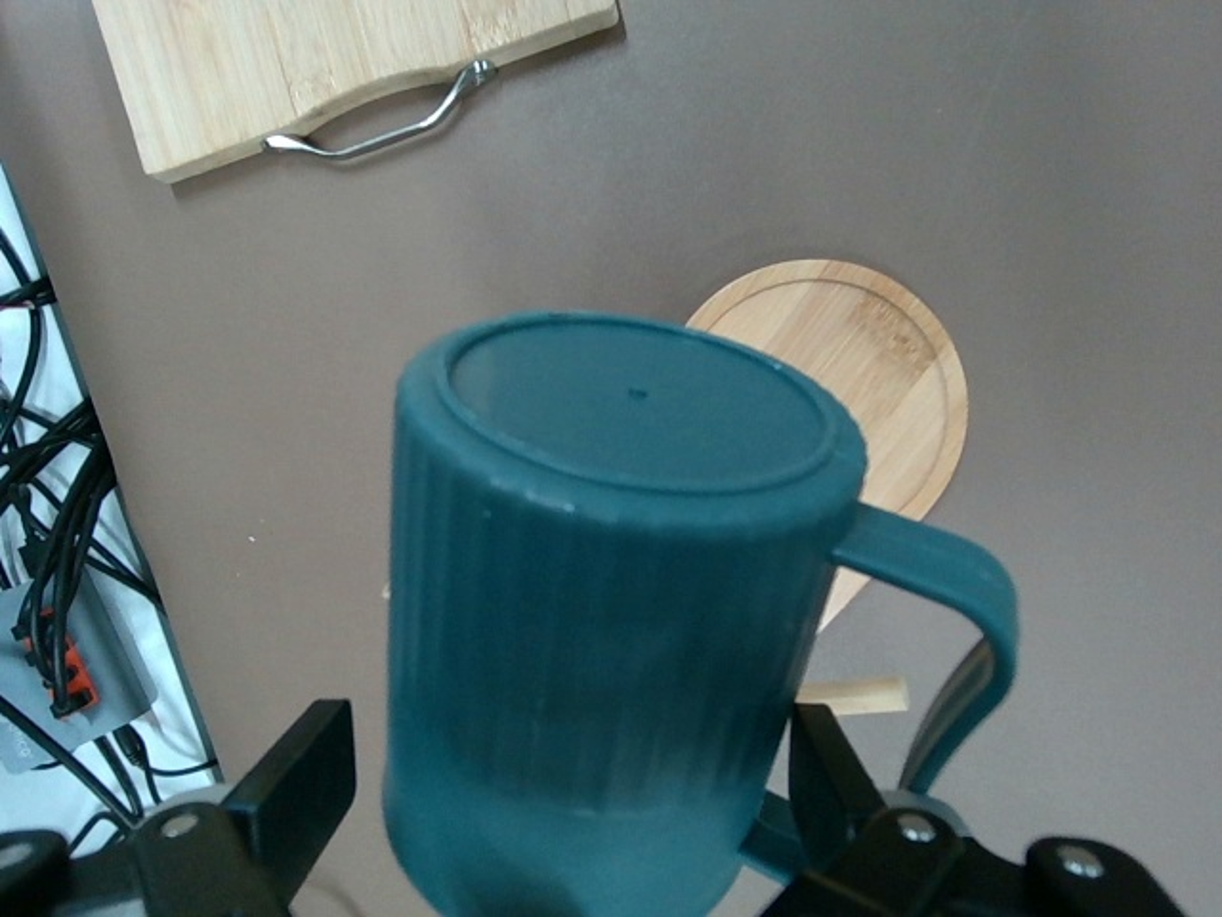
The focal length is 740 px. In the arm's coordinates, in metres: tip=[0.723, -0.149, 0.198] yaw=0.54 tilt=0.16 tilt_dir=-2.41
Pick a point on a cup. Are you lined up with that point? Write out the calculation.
Cup: at (625, 520)
Spot straight below the gripper: (570, 746)
Offset right in the picture: about 0.022 m
Offset up in the picture: about 0.062 m
Picture right, in the arm's axes = (cos(yaw), sin(yaw)) = (cos(0.54), sin(0.54)) = (0.858, 0.514)
Picture up, in the arm's axes = (-sin(yaw), cos(yaw)) = (-0.514, 0.858)
Move = offset right * picture right + offset up * picture up = 0.022 * (0.858, 0.514) + 0.062 * (-0.514, 0.858) = (-0.013, 0.065) m
Goal = tip + move = (0.723, -0.149) + (-0.013, 0.065) = (0.710, -0.084) m
Distance to move = sqrt((-0.013)^2 + 0.065^2) = 0.066 m
Lined up (within 0.02 m)? 0.066 >= 0.02, so no
